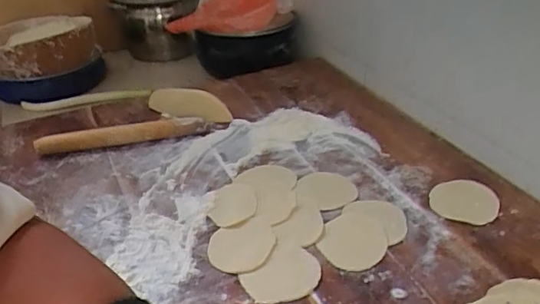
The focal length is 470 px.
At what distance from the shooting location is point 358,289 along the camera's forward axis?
1.463 ft

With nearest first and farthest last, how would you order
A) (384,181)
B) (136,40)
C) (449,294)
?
(449,294), (384,181), (136,40)

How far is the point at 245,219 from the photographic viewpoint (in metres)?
0.522

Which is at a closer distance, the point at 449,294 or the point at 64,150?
the point at 449,294

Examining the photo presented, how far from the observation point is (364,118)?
0.731 metres

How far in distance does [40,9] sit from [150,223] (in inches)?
28.10

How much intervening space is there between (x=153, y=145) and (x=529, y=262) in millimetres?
480

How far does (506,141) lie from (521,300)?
0.248m

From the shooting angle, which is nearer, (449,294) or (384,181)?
(449,294)

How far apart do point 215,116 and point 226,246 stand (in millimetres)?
303

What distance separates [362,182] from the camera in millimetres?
588

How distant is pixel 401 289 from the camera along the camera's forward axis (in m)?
0.444

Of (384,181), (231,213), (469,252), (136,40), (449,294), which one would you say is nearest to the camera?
(449,294)

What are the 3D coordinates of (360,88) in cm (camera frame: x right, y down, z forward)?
(14.9, -10.5, 78.5)

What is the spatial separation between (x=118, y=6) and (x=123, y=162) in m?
0.421

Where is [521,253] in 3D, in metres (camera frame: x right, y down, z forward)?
(0.254, 0.103, 0.479)

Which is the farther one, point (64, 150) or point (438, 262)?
point (64, 150)

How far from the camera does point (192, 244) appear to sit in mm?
504

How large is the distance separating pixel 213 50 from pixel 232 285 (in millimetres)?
606

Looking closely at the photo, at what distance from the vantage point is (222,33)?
2.939ft

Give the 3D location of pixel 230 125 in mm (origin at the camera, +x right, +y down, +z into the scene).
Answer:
(-60, -40, 723)

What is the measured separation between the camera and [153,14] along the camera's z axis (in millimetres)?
960

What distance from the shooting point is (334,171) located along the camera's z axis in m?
0.622
